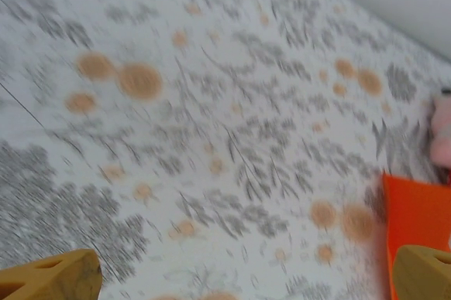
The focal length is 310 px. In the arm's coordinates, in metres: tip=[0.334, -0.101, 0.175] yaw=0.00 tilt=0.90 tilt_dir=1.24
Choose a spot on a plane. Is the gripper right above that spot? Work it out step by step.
Plane: pixel (418, 219)
Spot straight below the gripper: (164, 271)
Error right in the image ≈ 0.235 m
Error up in the image ≈ 0.045 m
Image right, in the arm's axes = (cos(yaw), sin(yaw)) = (cos(0.00), sin(0.00)) = (1.000, 0.000)
Image up, in the arm's axes = (-sin(yaw), cos(yaw)) = (0.000, 1.000)
Move = error right × image right + error up × image up = 0.235 × (1.000, 0.000) + 0.045 × (0.000, 1.000) = (0.235, 0.045) m
Goal = tip + move = (0.334, -0.101) + (0.235, 0.045) = (0.569, -0.056) m
Length of the move = √(0.235² + 0.045²) = 0.239 m
Lined up (within 0.02 m)? 0.239 ≥ 0.02, so no
